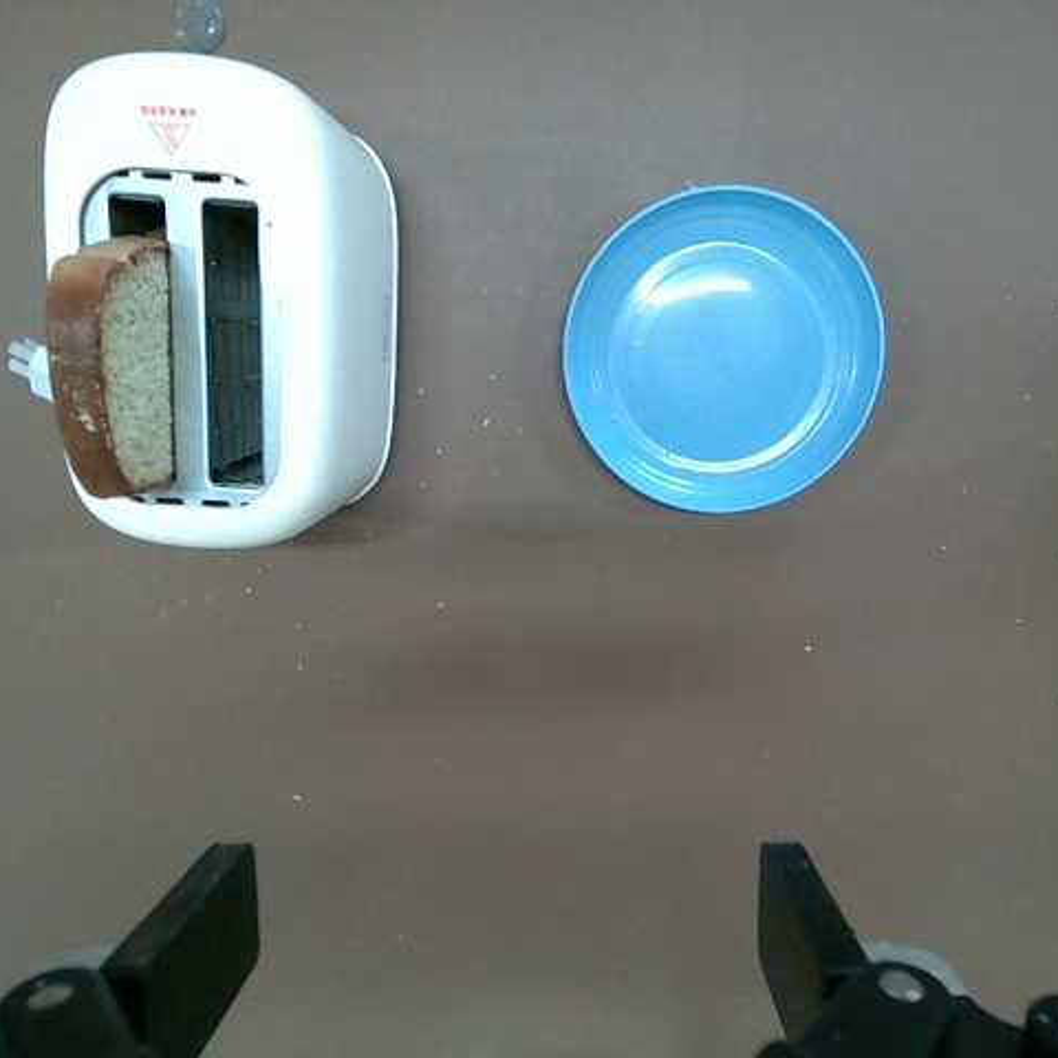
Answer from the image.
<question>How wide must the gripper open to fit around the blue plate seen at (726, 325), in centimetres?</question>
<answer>19.7 centimetres</answer>
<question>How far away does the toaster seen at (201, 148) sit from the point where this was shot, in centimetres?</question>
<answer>36.7 centimetres</answer>
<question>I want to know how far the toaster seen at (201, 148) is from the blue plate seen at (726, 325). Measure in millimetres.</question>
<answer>311 millimetres</answer>
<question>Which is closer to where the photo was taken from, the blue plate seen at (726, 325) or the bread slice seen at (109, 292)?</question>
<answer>the bread slice</answer>
